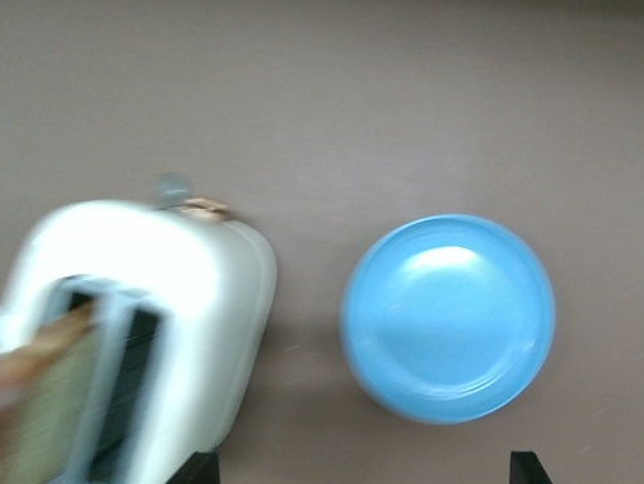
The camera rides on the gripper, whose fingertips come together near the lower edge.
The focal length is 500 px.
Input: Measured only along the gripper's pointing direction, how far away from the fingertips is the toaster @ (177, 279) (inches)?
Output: The gripper's remaining advance to be level with the toaster @ (177, 279) is 6.2 inches.
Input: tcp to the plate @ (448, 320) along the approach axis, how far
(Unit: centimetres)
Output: The axial distance from the jaws to the plate @ (448, 320) is 32.3 centimetres.
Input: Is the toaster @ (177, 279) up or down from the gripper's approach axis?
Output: In the gripper frame, the vertical direction toward the toaster @ (177, 279) is up.
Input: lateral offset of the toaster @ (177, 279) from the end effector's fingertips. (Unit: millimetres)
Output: For the fingers to line up with the toaster @ (177, 279), the hand should shift 132 millimetres left.
